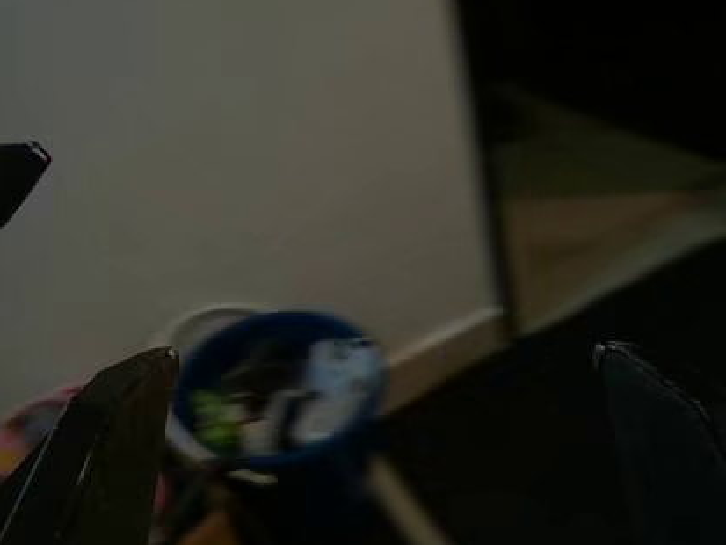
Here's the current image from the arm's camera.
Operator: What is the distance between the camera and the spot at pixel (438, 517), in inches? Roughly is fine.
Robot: 39 inches
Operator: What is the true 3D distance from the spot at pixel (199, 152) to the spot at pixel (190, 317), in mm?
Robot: 223 millimetres
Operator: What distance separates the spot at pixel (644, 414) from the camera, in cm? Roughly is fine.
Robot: 10 centimetres
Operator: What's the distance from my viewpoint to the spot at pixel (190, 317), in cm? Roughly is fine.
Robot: 94 centimetres
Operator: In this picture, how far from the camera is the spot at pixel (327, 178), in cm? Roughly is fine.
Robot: 94 centimetres
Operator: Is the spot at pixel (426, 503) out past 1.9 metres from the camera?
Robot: Nope
